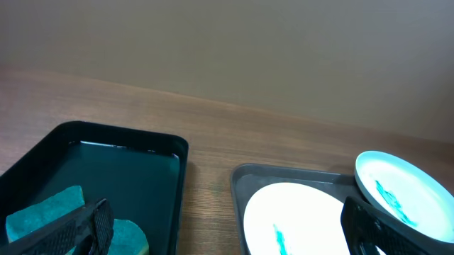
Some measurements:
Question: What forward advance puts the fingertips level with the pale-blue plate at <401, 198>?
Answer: Around 23.6 cm.

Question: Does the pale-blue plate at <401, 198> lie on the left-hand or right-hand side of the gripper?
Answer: Right.

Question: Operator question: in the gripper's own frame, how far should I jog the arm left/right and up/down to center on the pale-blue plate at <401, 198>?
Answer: 30.6 cm to the right and 21.6 cm down.

